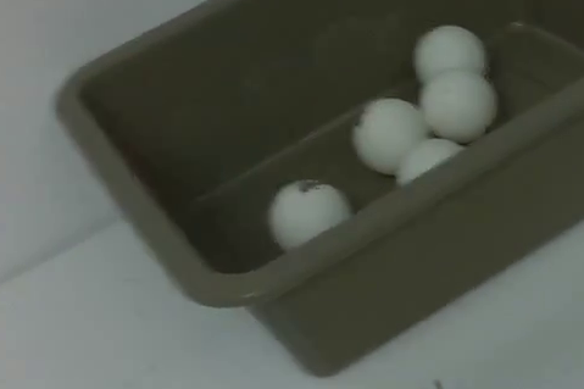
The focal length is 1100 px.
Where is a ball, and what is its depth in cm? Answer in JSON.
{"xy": [390, 128], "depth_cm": 55.9}
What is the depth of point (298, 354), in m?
0.469
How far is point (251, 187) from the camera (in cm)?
61.1
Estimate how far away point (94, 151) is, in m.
0.499
